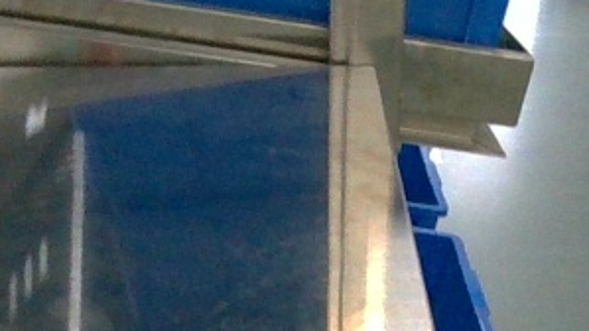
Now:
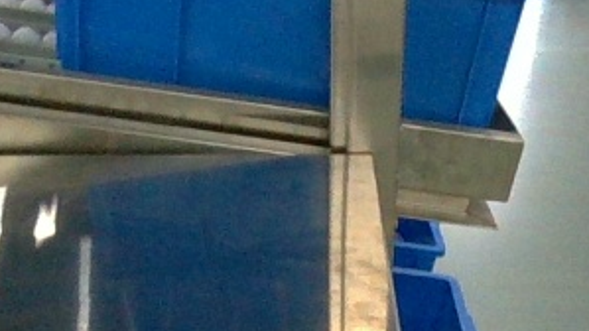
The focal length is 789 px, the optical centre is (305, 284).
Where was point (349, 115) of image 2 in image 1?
[350, 25]
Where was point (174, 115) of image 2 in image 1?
[165, 28]
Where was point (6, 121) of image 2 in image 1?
out of view
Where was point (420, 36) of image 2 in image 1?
out of view
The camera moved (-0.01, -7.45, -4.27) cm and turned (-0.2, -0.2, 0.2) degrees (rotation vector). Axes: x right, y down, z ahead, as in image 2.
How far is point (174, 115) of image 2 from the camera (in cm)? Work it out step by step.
Match in image 1: (165, 28)
Lens distortion: small
Corrected for the turn = (165, 28) rotated by (0.2, 0.2, -0.2) degrees = (167, 26)
Disparity in y = 26 - 115 = -89 px
Pixels from centre = 26 - 284 = -258 px
Depth = (focal length × move down - pixels from centre × move ahead) / disparity = (789 × (-7.45) - (-258) × (-4.27)) / (-89) = (-5878.05 - 1101.66) / (-89) = -6979.71 / (-89) = 78.4 cm
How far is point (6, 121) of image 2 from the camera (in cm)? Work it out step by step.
Match in image 1: out of view, so can't triangulate
Depth ≈ 75.0 cm
